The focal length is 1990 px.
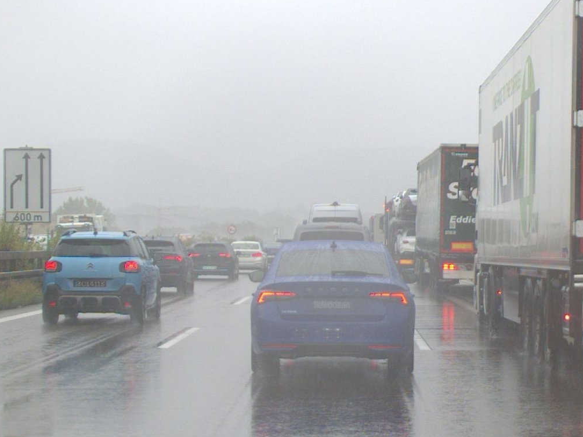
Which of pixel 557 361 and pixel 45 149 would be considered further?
pixel 45 149

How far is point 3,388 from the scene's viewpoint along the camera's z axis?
53312 millimetres

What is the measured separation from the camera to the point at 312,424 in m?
20.2

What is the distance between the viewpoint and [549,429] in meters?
18.8

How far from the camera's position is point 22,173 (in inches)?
2091

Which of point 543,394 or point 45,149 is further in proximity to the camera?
point 45,149

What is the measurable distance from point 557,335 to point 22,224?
3583 centimetres

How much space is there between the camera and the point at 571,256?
18924 mm

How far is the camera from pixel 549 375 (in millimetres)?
18830

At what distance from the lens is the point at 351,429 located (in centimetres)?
2022

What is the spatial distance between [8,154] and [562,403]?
119 ft

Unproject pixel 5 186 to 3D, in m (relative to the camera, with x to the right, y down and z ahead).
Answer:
(-7.63, -0.85, 53.36)

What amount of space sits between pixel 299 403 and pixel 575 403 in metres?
3.04

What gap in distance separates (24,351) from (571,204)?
36.1 m

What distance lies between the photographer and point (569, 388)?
19.0m

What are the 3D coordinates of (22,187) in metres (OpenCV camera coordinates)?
(-7.16, -0.82, 53.16)

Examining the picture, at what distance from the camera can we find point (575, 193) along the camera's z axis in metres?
18.8

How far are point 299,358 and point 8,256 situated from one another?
3377 cm

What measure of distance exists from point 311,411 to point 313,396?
0.56ft

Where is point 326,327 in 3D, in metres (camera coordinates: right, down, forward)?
(0.36, 1.11, 20.24)
